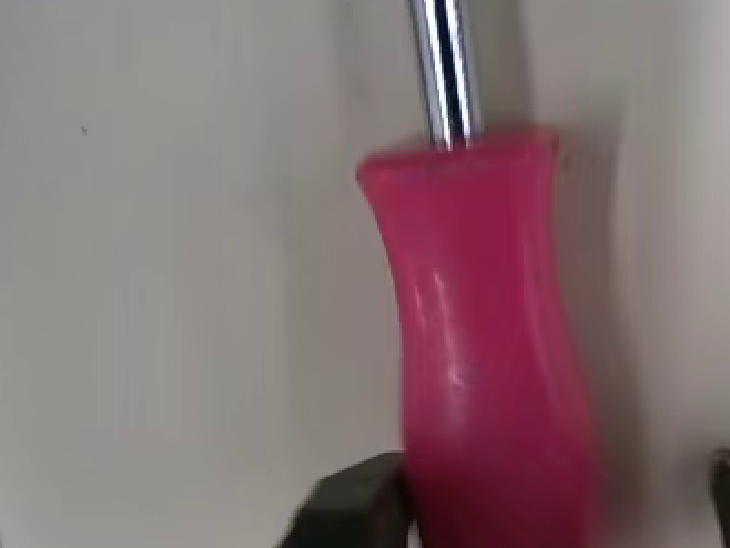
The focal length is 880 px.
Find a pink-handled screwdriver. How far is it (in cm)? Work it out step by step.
Pixel: (500, 447)
Edge pixels: (403, 367), (570, 345)
Apparent size = √((570 - 403)² + (367 - 345)²) = 168 px
Actual size ≈ 1.7 cm
Distance = focal length × actual size / apparent size = 880 × 1.7 / 168 = 8.9 cm
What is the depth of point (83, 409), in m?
0.110
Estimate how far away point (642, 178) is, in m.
0.093
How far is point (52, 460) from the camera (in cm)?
11.3
